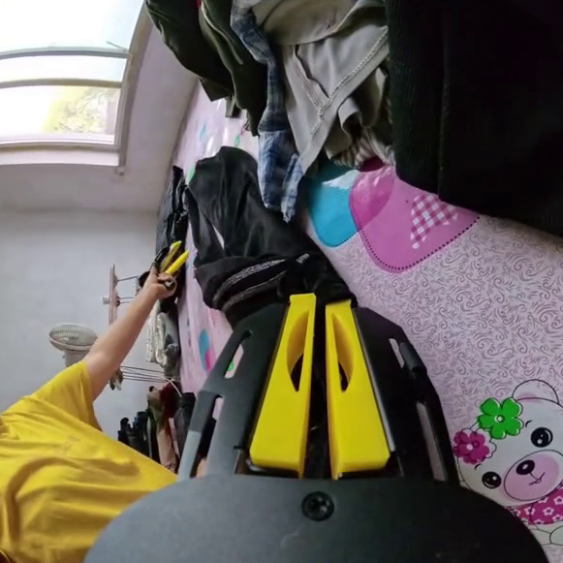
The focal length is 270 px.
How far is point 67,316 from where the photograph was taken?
1773 mm

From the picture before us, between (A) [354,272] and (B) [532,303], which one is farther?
(A) [354,272]

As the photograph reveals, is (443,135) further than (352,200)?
No

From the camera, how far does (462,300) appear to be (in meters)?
0.180

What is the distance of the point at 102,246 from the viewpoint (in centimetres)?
211.2

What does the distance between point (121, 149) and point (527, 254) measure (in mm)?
2375

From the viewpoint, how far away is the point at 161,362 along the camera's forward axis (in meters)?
1.272

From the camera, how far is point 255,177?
48.7cm

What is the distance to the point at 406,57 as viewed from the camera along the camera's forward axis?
0.443 ft

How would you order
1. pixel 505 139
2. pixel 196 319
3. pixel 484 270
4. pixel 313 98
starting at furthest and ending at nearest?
pixel 196 319
pixel 313 98
pixel 484 270
pixel 505 139

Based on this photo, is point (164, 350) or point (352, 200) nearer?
point (352, 200)

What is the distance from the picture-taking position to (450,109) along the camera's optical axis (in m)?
0.130

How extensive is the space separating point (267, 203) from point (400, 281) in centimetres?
23.4

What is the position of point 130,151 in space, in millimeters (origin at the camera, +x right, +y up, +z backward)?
(-1183, 1002, -1812)

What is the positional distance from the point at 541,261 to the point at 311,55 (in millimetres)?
294

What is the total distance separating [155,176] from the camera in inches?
80.60

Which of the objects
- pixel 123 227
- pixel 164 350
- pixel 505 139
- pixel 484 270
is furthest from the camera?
pixel 123 227

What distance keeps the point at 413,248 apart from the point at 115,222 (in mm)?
2673

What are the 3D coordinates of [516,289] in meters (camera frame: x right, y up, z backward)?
(0.161, -0.003, -0.143)

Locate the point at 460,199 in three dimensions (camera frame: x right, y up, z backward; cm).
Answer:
(11.5, 5.5, -14.9)

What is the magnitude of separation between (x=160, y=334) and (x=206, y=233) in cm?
75.5

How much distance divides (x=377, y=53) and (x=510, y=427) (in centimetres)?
31.0

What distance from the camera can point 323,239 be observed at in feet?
1.099
